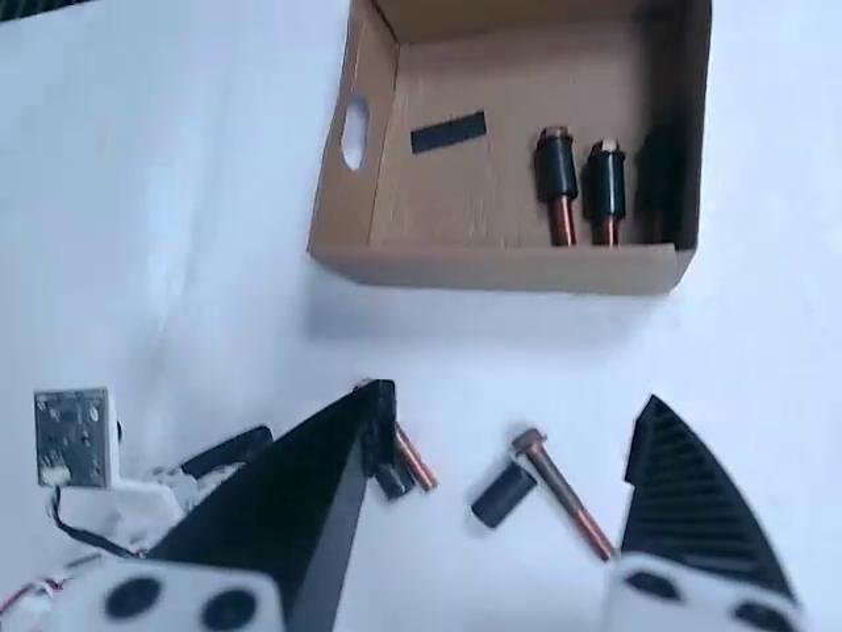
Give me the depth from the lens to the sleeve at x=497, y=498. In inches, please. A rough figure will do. 12 in
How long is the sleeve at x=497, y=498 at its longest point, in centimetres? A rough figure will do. 4 cm
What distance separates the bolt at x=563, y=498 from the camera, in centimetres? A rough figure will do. 30 cm
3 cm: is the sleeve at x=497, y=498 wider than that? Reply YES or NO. NO
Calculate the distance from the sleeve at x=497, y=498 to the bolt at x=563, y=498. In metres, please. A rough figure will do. 0.03 m
